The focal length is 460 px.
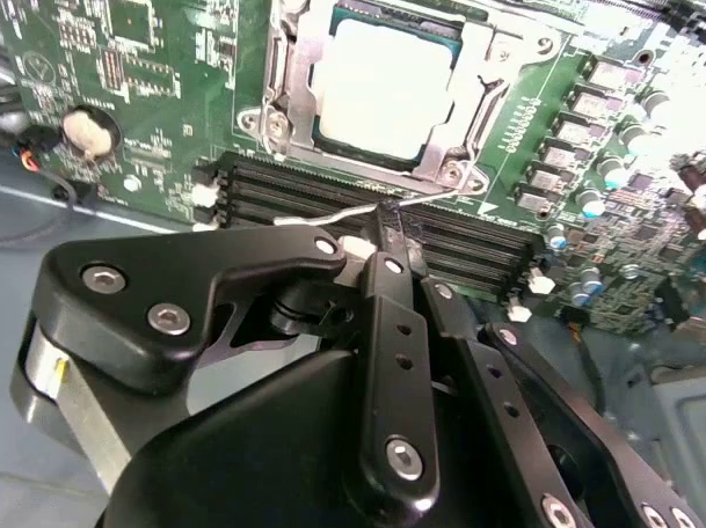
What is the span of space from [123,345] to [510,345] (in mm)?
87

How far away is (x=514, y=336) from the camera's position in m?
0.120

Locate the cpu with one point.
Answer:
[385, 87]

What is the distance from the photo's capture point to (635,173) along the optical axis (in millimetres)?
173

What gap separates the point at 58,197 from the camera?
21.1 cm

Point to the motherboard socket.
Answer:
(289, 77)

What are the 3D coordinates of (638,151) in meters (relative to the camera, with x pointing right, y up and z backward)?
(0.100, 0.040, -0.159)

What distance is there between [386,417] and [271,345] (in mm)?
46

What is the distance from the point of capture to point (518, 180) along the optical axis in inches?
7.19

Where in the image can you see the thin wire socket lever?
(327, 219)

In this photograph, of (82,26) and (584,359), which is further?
(584,359)

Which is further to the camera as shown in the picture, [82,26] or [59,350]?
[82,26]

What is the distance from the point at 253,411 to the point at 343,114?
124 mm

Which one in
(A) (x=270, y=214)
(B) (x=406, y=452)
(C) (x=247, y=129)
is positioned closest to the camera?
(B) (x=406, y=452)

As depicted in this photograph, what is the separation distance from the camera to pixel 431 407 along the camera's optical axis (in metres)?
0.074

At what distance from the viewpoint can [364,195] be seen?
0.643 feet

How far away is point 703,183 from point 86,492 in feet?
0.752

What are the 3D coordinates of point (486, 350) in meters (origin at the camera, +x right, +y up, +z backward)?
(0.029, -0.019, -0.099)

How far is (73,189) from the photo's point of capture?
0.203m

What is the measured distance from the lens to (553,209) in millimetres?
190
